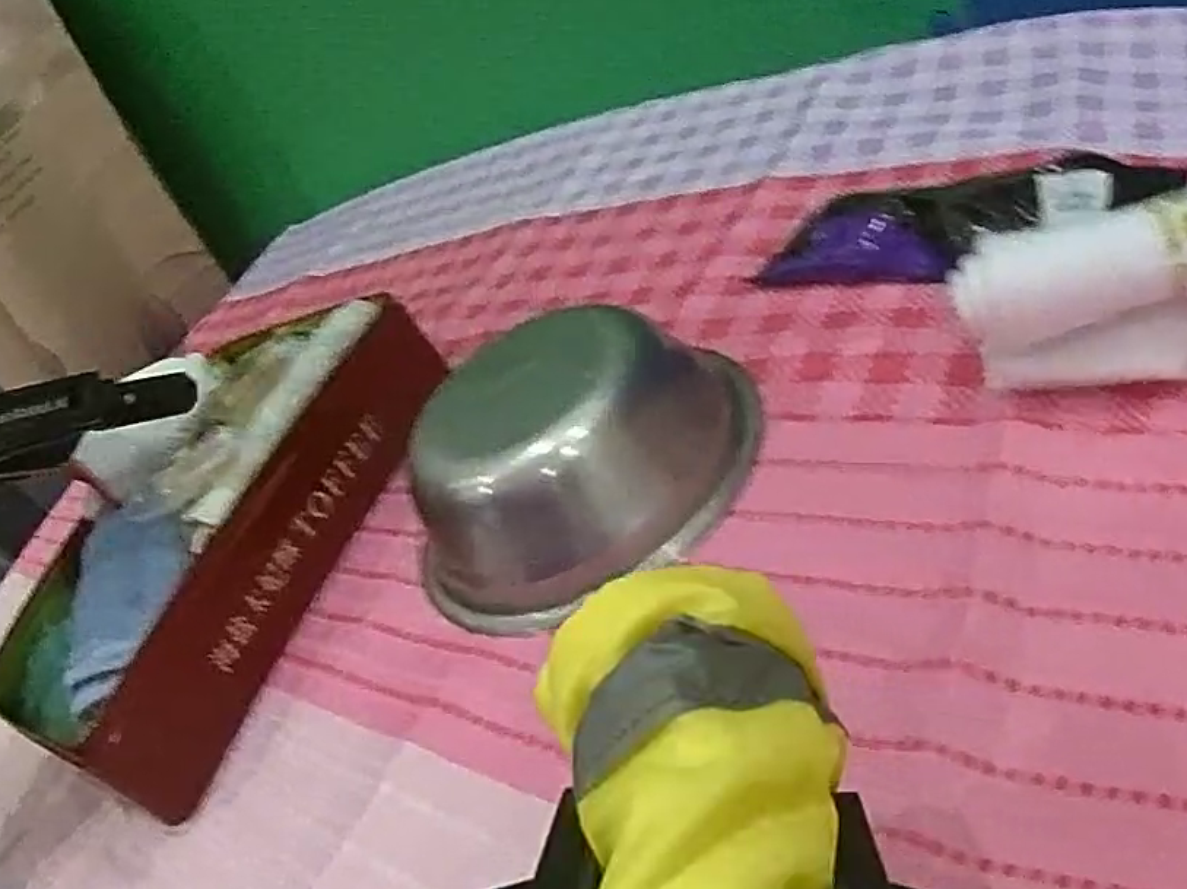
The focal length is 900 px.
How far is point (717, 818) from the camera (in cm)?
10.0
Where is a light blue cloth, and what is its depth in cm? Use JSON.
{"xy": [135, 558], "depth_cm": 33.0}
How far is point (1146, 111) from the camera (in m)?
0.313
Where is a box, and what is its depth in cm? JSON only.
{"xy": [158, 742], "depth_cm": 26.8}
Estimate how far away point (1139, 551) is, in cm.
19.6
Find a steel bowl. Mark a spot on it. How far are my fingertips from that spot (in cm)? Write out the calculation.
Where the fingertips would meet: pixel (715, 820), depth ~ 12.9 cm
Steel bowl: pixel (580, 453), depth ~ 25.0 cm
Ahead = object depth - fingertip depth = 25.0 - 12.9 = 12.1 cm
Right of the fingertips ~ -3.7 cm
Down from the fingertips ~ -7.0 cm
Straight-line distance = sqrt(ahead**2 + right**2 + down**2) = sqrt(12.1**2 + (-3.7)**2 + (-7.0)**2) = 14.5 cm
